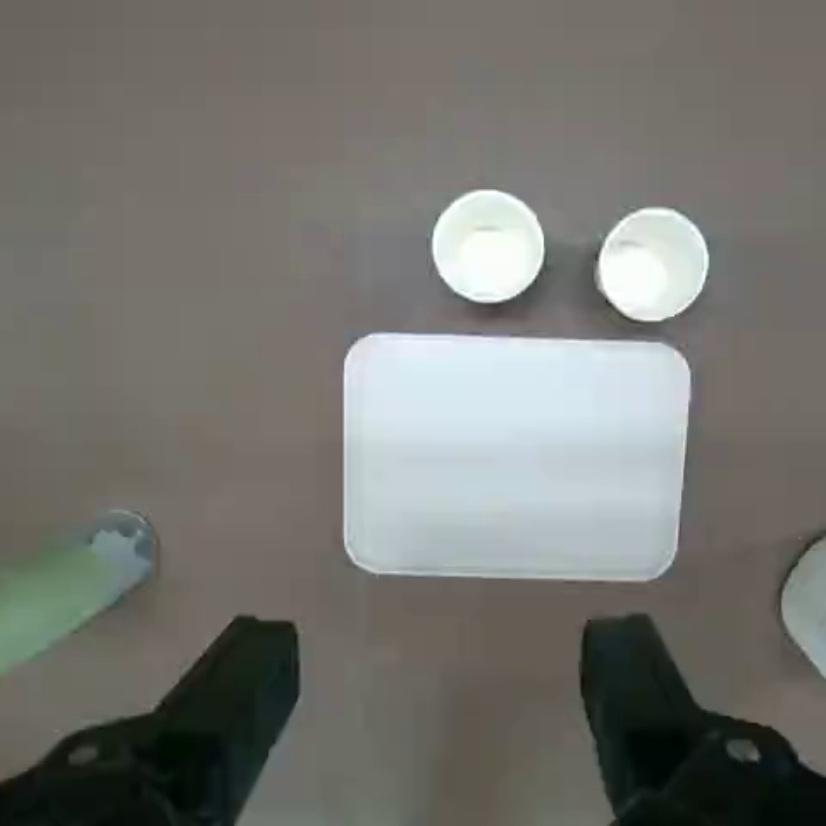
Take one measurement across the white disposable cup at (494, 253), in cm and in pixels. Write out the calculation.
Real span ≈ 8.5 cm
Edge pixels: (448, 206), (527, 286)
Span in the image = √((527 - 448)² + (286 - 206)²) = 112 px
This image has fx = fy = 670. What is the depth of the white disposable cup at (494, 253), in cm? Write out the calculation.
Distance from the camera = focal length × real span / span in the image = 670 × 8.5 / 112 = 50.8 cm
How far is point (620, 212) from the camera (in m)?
0.579
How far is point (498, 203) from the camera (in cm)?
48.8
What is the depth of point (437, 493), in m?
0.609
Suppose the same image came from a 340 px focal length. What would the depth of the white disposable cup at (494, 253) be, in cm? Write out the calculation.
Distance from the camera = focal length × real span / span in the image = 340 × 8.5 / 112 = 25.8 cm
